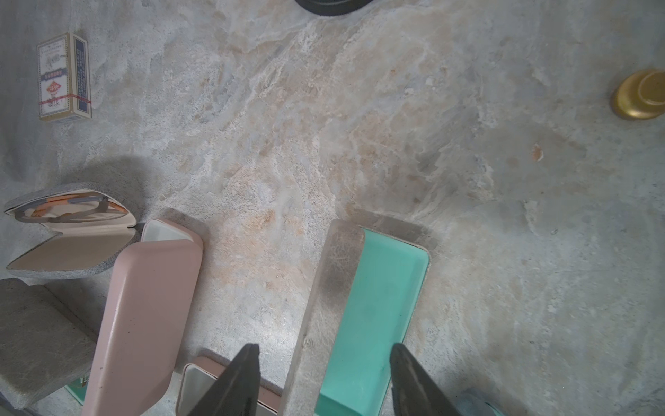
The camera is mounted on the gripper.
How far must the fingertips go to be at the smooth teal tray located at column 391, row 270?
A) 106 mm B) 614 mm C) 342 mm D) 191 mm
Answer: A
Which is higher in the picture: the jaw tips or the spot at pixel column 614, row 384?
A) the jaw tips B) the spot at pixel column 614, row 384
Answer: A
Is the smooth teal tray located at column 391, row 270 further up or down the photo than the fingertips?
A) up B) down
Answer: A
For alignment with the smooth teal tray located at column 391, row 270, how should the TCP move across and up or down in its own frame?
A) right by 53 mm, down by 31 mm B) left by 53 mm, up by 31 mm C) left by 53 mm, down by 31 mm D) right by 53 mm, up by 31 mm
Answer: A
